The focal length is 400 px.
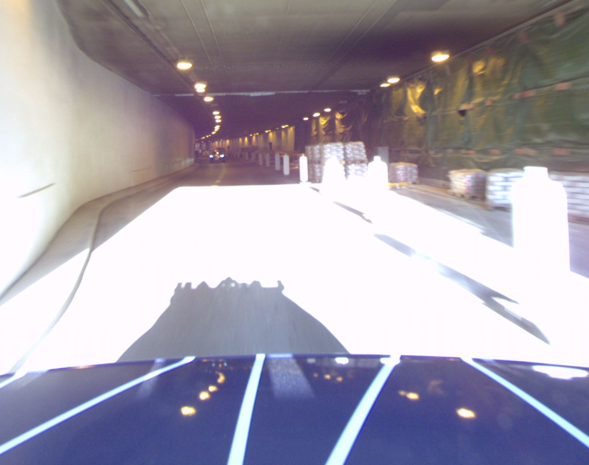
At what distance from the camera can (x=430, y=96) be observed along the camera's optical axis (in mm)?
14590

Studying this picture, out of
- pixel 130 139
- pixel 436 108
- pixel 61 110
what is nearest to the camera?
pixel 61 110

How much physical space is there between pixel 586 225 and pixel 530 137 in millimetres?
3241

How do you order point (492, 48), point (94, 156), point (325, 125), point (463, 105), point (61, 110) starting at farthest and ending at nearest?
point (325, 125) → point (463, 105) → point (94, 156) → point (492, 48) → point (61, 110)

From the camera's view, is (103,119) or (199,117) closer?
(103,119)

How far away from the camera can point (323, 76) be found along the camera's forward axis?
15.2 m

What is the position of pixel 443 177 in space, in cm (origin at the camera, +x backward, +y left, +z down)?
(-1436, -515, -198)

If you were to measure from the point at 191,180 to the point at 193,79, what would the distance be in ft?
25.0

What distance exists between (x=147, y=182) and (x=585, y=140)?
1626cm

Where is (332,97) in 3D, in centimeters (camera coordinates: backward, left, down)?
(-2226, -217, -775)

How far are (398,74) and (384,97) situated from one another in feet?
13.6

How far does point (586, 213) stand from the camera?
24.3 feet

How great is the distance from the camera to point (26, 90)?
486 cm

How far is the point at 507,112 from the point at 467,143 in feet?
6.83

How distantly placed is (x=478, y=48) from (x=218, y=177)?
50.9ft

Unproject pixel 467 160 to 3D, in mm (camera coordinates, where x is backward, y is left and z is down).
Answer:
(-12625, -5298, -2296)

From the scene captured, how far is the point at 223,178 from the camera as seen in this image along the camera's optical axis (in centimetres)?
2194

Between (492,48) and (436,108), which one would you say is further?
(436,108)

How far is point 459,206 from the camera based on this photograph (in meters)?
11.0

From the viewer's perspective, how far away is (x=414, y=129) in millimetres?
16263

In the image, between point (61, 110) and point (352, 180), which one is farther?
point (352, 180)

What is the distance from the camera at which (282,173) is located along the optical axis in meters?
25.0

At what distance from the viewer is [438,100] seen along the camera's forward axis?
549 inches
